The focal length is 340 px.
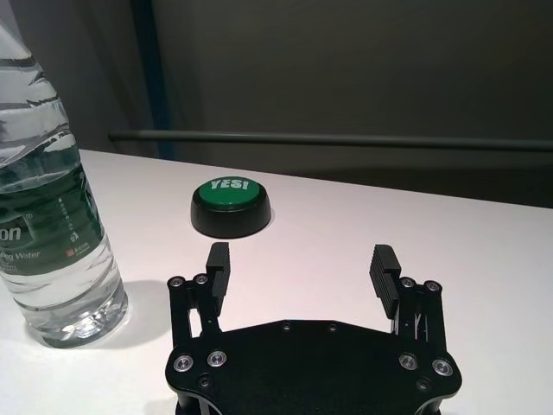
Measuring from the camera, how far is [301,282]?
0.953ft

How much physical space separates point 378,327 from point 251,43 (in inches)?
29.89

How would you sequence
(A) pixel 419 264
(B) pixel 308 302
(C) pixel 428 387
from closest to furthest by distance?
1. (C) pixel 428 387
2. (B) pixel 308 302
3. (A) pixel 419 264

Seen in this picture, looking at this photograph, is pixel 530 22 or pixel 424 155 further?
pixel 424 155

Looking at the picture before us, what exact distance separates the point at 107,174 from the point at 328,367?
0.471m

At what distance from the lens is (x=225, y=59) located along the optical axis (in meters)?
0.843

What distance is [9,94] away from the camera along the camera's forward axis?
0.510ft

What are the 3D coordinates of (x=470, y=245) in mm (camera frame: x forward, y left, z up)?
(333, -189, -34)

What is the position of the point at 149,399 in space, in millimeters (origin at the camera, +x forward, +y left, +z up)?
(201, 77, -112)

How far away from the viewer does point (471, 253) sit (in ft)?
1.057

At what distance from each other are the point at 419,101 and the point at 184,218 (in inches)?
26.47

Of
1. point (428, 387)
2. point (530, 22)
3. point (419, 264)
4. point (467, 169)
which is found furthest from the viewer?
point (467, 169)

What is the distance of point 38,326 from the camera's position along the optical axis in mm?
218

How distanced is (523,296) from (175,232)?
1.052 ft

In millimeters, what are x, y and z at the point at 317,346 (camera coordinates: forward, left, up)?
(105, -12, -42)

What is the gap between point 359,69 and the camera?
0.798 meters

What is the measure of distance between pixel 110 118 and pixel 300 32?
488 mm

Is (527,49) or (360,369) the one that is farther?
(527,49)

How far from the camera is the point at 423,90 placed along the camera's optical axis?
0.794m

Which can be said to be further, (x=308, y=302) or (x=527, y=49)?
(x=527, y=49)

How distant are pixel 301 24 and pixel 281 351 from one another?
818mm

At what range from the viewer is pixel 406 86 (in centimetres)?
79.7

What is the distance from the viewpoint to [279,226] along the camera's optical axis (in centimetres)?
36.8
